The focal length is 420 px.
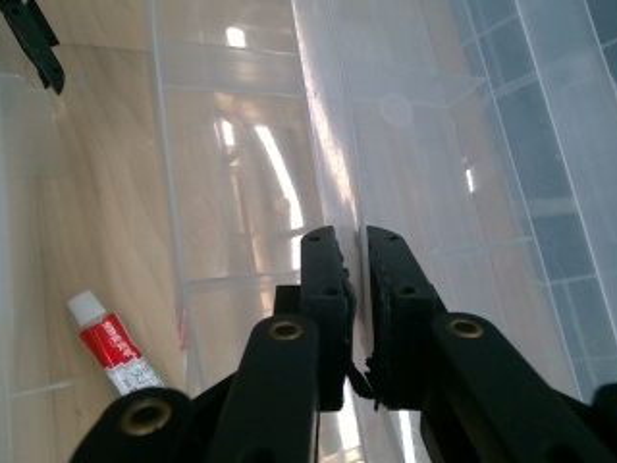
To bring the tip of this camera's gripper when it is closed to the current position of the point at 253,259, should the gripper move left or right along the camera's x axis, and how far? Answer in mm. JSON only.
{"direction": "left", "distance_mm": 45}

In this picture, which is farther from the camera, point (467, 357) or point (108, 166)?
point (108, 166)

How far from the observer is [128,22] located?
301 millimetres

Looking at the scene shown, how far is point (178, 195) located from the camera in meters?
0.272

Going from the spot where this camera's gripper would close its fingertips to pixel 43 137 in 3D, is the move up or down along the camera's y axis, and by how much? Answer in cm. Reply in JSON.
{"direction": "up", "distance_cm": 6.4}

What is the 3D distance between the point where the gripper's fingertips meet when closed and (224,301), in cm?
16.8

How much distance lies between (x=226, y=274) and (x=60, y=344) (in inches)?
3.90

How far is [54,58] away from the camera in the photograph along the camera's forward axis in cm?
19.4

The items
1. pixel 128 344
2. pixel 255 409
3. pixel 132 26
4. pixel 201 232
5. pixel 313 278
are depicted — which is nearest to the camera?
pixel 255 409

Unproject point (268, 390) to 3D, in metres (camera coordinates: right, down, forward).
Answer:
(-0.006, 0.022, 0.059)

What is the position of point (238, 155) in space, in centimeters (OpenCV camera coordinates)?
(-4.6, -5.0, 27.6)

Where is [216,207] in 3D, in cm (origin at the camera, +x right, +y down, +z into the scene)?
(-5.9, -1.5, 27.2)

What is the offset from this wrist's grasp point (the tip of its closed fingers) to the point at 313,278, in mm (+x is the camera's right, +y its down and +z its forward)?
(-9, 3, -26)

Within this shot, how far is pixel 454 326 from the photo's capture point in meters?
0.073

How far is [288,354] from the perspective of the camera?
0.066m

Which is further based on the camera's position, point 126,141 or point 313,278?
point 126,141

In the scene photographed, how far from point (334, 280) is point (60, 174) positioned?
0.237m

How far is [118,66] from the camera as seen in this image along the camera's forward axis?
0.949 ft

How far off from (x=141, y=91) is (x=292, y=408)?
0.946ft

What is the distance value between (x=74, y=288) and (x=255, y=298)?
106mm

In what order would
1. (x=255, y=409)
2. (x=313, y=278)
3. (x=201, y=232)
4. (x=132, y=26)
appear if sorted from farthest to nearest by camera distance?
1. (x=132, y=26)
2. (x=201, y=232)
3. (x=313, y=278)
4. (x=255, y=409)

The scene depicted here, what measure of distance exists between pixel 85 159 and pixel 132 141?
3.1cm

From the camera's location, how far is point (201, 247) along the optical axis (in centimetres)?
26.8

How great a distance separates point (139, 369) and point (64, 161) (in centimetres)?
13.6

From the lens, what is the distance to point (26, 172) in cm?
24.9

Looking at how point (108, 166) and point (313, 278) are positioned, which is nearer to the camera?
point (313, 278)

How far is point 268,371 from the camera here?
0.205 feet
